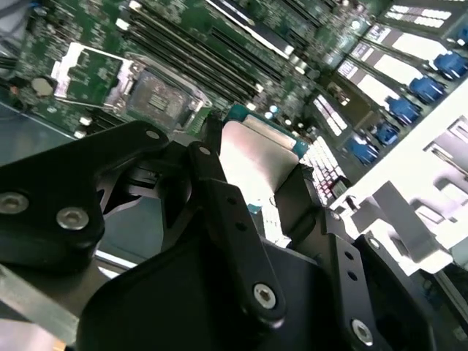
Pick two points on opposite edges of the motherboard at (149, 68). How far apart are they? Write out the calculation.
Physical size ~ 34.0 cm
Opposite edges: (15, 68), (333, 68)
Size in pixels = 333 - 15 = 318 px
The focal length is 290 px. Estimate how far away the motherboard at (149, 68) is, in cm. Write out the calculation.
Distance from the camera = focal length * physical size / size in pixels = 290 * 34.0 / 318 = 31.0 cm
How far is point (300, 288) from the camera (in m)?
0.077
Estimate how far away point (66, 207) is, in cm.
6.5
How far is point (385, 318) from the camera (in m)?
0.089
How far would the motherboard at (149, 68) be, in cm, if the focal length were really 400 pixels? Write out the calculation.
Distance from the camera = focal length * physical size / size in pixels = 400 * 34.0 / 318 = 42.8 cm
